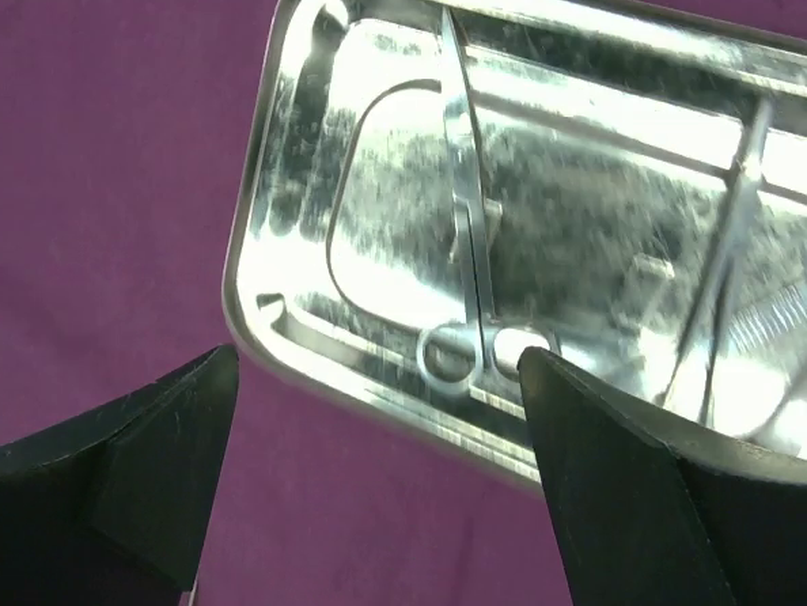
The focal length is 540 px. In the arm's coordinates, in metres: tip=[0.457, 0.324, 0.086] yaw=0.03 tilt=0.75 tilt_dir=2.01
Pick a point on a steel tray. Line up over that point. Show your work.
Steel tray: pixel (253, 231)
Where the gripper would land: (434, 311)
Error right in the image ≈ -0.076 m
Error up in the image ≈ 0.028 m
Image right, in the arm's axes = (cos(yaw), sin(yaw)) = (cos(0.03), sin(0.03)) = (1.000, 0.030)
Image up, in the arm's axes = (-sin(yaw), cos(yaw)) = (-0.030, 1.000)
Move = error right × image right + error up × image up = -0.076 × (1.000, 0.030) + 0.028 × (-0.030, 1.000) = (-0.077, 0.026) m
Target = tip + move = (0.457, 0.324) + (-0.077, 0.026) = (0.380, 0.350) m
Length of the move = √((-0.077)² + 0.026²) = 0.081 m
Lined up before moving (within 0.02 m)? 0.081 ≥ 0.02, so no
